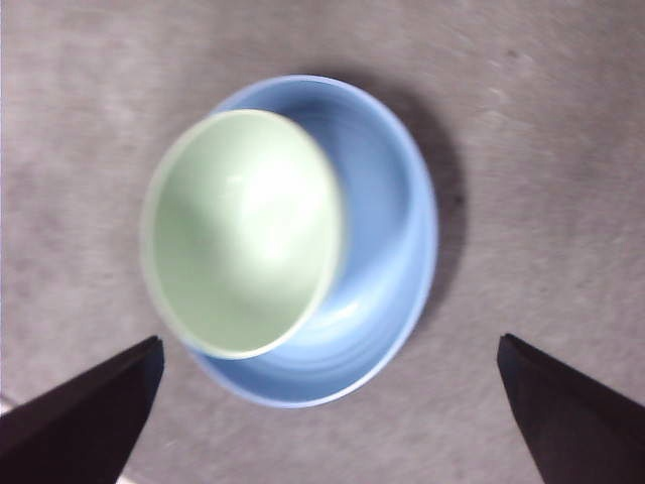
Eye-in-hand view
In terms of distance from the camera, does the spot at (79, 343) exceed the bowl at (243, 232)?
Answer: yes
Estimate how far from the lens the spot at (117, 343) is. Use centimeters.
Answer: approximately 38.0 centimeters
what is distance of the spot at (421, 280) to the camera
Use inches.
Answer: approximately 9.6 inches
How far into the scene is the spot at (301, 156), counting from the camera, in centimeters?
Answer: approximately 27.1 centimeters
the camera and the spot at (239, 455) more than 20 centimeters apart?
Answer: yes
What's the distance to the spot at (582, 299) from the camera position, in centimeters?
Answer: approximately 22.4 centimeters
